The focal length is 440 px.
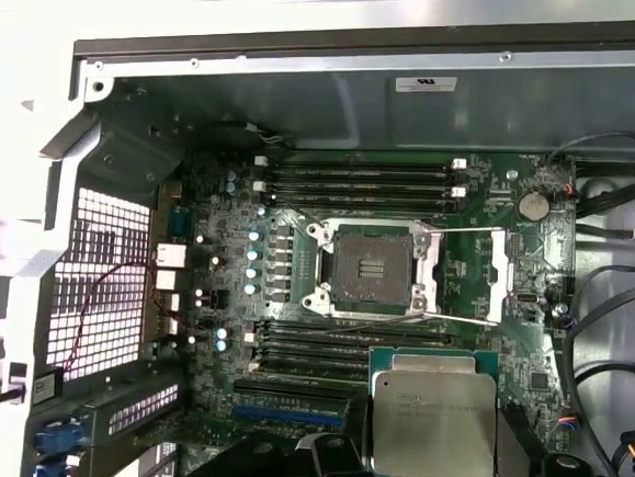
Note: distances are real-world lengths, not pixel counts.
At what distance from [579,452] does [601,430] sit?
26 millimetres

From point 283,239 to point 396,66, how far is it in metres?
0.161

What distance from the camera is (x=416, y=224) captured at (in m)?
0.298

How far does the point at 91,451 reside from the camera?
0.744 ft

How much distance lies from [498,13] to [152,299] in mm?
328

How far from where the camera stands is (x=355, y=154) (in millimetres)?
312

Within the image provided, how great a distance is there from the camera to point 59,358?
0.220 m

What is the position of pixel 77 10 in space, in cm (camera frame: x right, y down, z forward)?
(-22.3, -21.2, 40.4)

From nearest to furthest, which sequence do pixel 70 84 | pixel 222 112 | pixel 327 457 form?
pixel 327 457 < pixel 70 84 < pixel 222 112

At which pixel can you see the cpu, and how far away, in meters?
(431, 421), 0.144 meters

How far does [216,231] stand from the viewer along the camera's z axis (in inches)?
12.91

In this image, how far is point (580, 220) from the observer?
11.48 inches

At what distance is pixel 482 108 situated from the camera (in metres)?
0.230

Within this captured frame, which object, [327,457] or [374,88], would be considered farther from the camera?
[374,88]

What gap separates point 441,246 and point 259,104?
5.75 inches

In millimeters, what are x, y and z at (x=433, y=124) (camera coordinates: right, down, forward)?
(69, -68, 259)

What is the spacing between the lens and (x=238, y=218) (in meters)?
0.325

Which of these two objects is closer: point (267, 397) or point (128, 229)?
point (128, 229)
